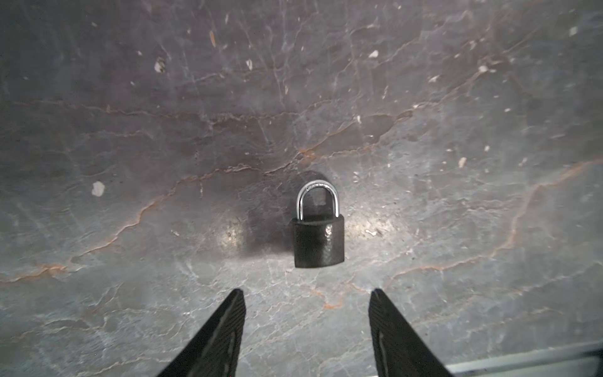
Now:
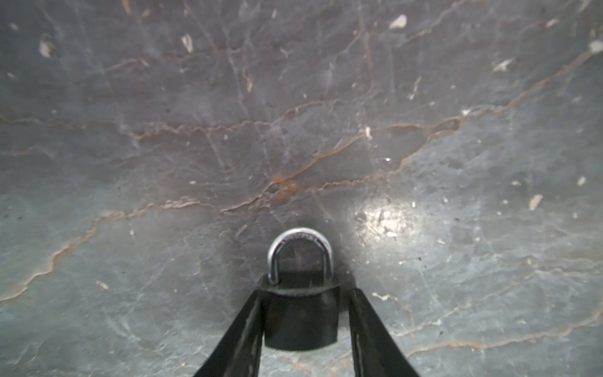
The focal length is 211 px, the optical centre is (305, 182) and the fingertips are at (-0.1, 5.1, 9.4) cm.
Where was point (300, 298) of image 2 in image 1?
[319, 226]
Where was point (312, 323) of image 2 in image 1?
[327, 244]
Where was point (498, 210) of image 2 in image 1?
[441, 168]
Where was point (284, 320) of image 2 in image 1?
[308, 244]
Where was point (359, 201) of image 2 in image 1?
[354, 164]
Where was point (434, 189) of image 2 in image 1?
[401, 155]
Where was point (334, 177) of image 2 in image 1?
[339, 148]
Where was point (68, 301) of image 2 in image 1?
[147, 247]
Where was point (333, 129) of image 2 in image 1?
[337, 117]
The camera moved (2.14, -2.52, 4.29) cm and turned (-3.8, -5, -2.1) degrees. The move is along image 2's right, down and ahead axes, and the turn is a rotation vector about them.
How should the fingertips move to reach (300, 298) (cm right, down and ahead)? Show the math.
Match in image 1: (319, 226)
Lens distortion: small
Without the rotation = (319, 226) rotated by (3.8, 5, 2.1) degrees = (336, 213)
Parallax in y = 213 - 298 = -85 px
Pixels from centre = 213 - 182 = 31 px
Depth = (focal length * move down - pixels from centre * move ahead) / parallax = (211 * (-2.52) - 31 * 4.29) / (-85) = (-531.72 - 132.99) / (-85) = -664.71 / (-85) = 7.8 cm
Right of the camera ~ -0.2 cm
Down from the camera ~ 4.1 cm
From the fingertips = (right, down, depth) - fingertips = (-0.2, 4.1, 7.8) - (-0.1, 5.1, 9.4) = (-0.1, -1.0, -1.6) cm
Would the fingertips close on that exact spot? maybe
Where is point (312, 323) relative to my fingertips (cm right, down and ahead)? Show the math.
Match in image 1: (327, 244)
Lens distortion: small
Without the rotation = (327, 244) rotated by (3.8, 5, 2.1) degrees = (343, 231)
Parallax in y = 231 - 323 = -92 px
Pixels from centre = 231 - 182 = 49 px
Depth = (focal length * move down - pixels from centre * move ahead) / parallax = (211 * (-2.52) - 49 * 4.29) / (-92) = (-531.72 - 210.21) / (-92) = -741.93 / (-92) = 8.1 cm
Right of the camera ~ 0.3 cm
Down from the camera ~ 5.1 cm
From the fingertips = (right, down, depth) - fingertips = (0.3, 5.1, 8.1) - (-0.1, 5.1, 9.4) = (0.4, 0.0, -1.3) cm
Would the fingertips close on that exact spot? yes
